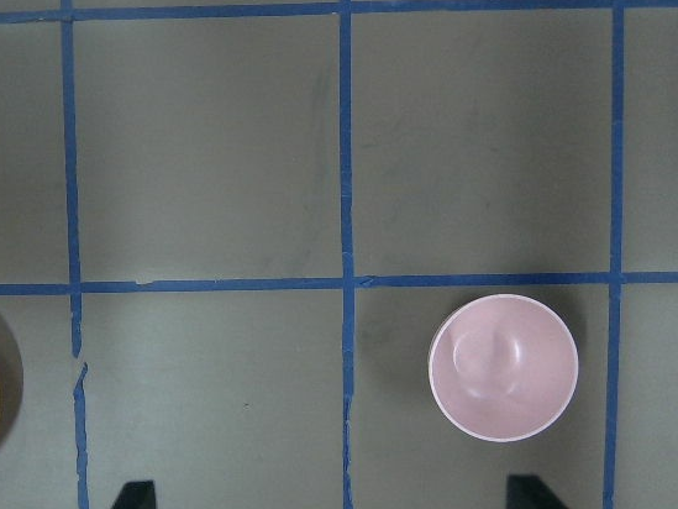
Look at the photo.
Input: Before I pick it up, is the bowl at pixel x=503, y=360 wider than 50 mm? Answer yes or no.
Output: Yes
